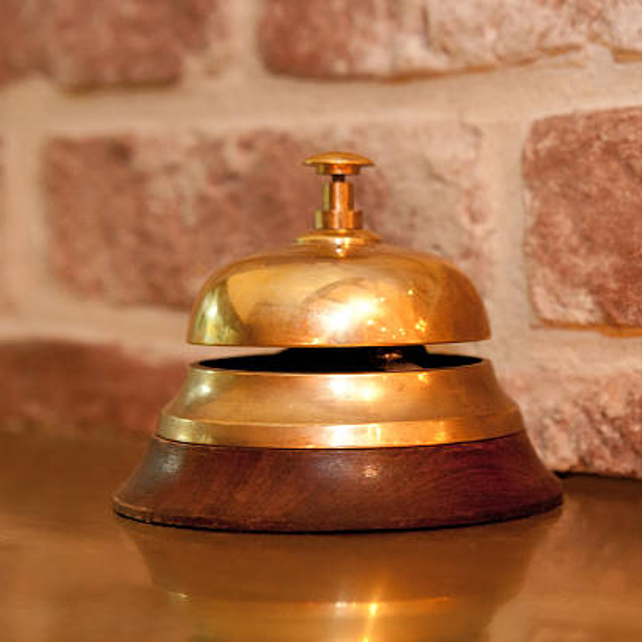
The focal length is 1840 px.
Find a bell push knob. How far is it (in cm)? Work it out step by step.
Pixel: (339, 189)
Endpoints: (337, 151), (339, 228)
Apparent size = √((339 - 337)² + (228 - 151)²) = 77 px
Physical size ≈ 2.0 cm
Depth = focal length × physical size / apparent size = 1840 × 2.0 / 77 = 47.8 cm
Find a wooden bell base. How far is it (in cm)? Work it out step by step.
Pixel: (337, 485)
Endpoints: (117, 491), (557, 482)
Apparent size = √((557 - 117)² + (491 - 482)²) = 440 px
Physical size ≈ 10.2 cm
Depth = focal length × physical size / apparent size = 1840 × 10.2 / 440 = 42.7 cm
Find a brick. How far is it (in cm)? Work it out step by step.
Pixel: (243, 203)
Endpoints: (51, 219), (472, 181)
Apparent size = √((472 - 51)² + (219 - 181)²) = 423 px
Physical size ≈ 13.9 cm
Depth = focal length × physical size / apparent size = 1840 × 13.9 / 423 = 60.5 cm
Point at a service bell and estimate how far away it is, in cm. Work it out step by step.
Pixel: (337, 395)
Endpoints: (164, 411), (498, 383)
Apparent size = √((498 - 164)² + (411 - 383)²) = 335 px
Physical size ≈ 7.9 cm
Depth = focal length × physical size / apparent size = 1840 × 7.9 / 335 = 43.4 cm
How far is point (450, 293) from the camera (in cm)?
44.9
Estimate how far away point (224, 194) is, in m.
0.600
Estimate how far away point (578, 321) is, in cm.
52.3
